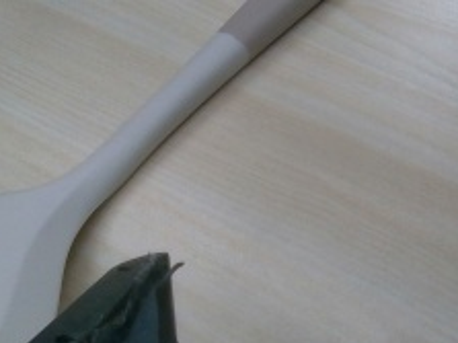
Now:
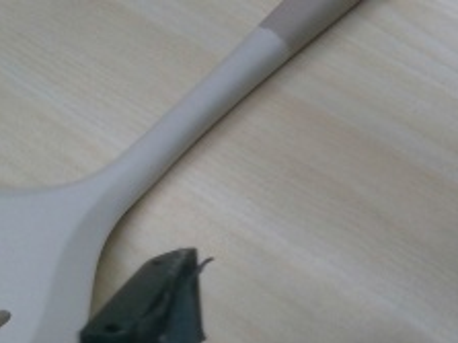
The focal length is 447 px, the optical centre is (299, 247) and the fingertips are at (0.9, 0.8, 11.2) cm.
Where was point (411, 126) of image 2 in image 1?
[370, 116]
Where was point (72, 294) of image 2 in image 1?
[39, 291]
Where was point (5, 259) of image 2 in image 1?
out of view
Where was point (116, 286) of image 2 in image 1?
[84, 285]
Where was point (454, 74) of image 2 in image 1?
[408, 68]
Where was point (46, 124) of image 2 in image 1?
[13, 134]
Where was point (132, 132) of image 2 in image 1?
[99, 138]
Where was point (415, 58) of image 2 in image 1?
[370, 55]
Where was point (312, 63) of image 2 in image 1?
[272, 64]
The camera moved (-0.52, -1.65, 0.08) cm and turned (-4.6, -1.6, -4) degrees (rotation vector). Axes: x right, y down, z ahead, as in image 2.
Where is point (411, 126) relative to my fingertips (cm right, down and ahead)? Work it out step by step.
Match in image 1: (370, 116)
Lens distortion: small
With the camera's turn undone = (370, 116) rotated by (4.6, 1.6, 4) degrees = (396, 81)
Disparity in y = 81 - 126 = -45 px
Pixels from centre = 81 - 247 = -166 px
Depth = (focal length * move down - pixels from centre * move ahead) / disparity = (447 * (-1.65) - (-166) * 0.08) / (-45) = (-737.55 - (-13.28)) / (-45) = -724.27 / (-45) = 16.1 cm
Right of the camera = (x - centre x) * depth / focal length = (411 - 299) * 16.1 / 447 = 4.0 cm
Down from the camera = (y - centre y) * depth / focal length = (126 - 247) * 16.1 / 447 = -4.4 cm
Offset = (right, down, depth) - fingertips = (4.0, -4.4, 16.1) - (0.9, 0.8, 11.2) = (3.1, -5.2, 4.9) cm
Between the fingers? no
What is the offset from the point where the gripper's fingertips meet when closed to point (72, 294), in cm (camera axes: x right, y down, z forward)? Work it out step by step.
Match in image 1: (39, 291)
Lens distortion: small
With the camera's turn undone = (39, 291) rotated by (4.6, 1.6, 4) degrees = (55, 237)
Disparity in y = 237 - 294 = -57 px
Pixels from centre = 237 - 247 = -10 px
Depth = (focal length * move down - pixels from centre * move ahead) / disparity = (447 * (-1.65) - (-10) * 0.08) / (-57) = (-737.55 - (-0.8)) / (-57) = -736.75 / (-57) = 12.9 cm
Right of the camera = (x - centre x) * depth / focal length = (72 - 299) * 12.9 / 447 = -6.6 cm
Down from the camera = (y - centre y) * depth / focal length = (294 - 247) * 12.9 / 447 = 1.4 cm
Offset = (right, down, depth) - fingertips = (-6.6, 1.4, 12.9) - (0.9, 0.8, 11.2) = (-7.5, 0.6, 1.7) cm
Between the fingers? no
